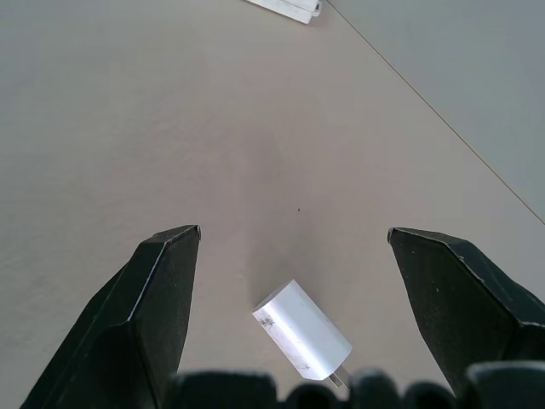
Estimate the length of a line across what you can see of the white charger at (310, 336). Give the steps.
Real span ≈ 3.0 cm
Endpoints: (287, 357), (330, 320)
Span in pixels = √((330 - 287)² + (357 - 320)²) = 57 px
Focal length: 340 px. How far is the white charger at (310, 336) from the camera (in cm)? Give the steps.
Distance from the camera = focal length · real span / span in pixels = 340 · 3.0 / 57 = 17.9 cm
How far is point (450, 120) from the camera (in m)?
0.36
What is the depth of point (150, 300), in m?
0.06
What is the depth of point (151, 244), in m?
0.08
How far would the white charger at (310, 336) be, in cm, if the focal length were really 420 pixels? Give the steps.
Distance from the camera = focal length · real span / span in pixels = 420 · 3.0 / 57 = 22.1 cm
